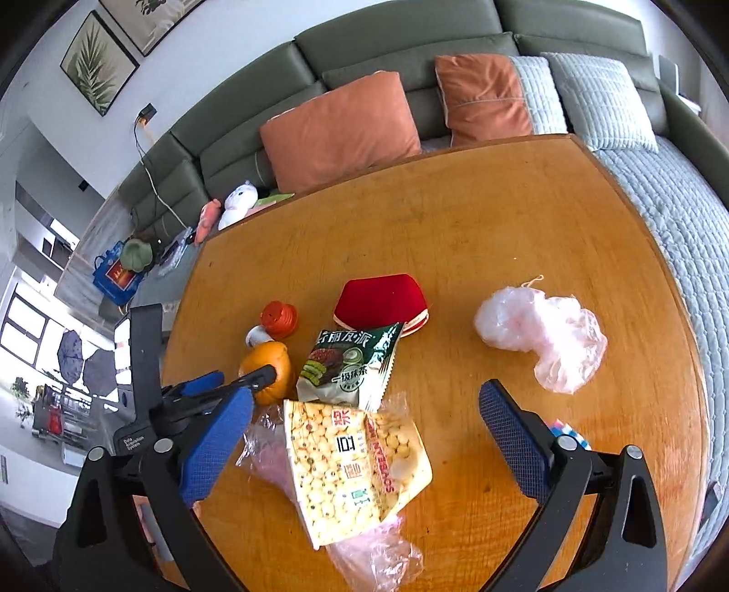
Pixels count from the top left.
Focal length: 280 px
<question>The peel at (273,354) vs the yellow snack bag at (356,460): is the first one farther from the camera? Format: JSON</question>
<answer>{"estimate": true}</answer>
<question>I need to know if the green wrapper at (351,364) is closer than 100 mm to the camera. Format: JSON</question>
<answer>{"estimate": false}</answer>
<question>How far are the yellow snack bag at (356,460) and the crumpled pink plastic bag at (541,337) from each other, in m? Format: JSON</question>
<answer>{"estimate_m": 0.153}</answer>
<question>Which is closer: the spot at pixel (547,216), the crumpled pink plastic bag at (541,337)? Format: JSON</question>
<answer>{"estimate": "crumpled pink plastic bag at (541,337)"}</answer>
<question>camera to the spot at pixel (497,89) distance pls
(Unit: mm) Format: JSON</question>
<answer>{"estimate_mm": 579}</answer>
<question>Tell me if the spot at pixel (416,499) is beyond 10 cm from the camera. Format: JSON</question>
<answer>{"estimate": true}</answer>
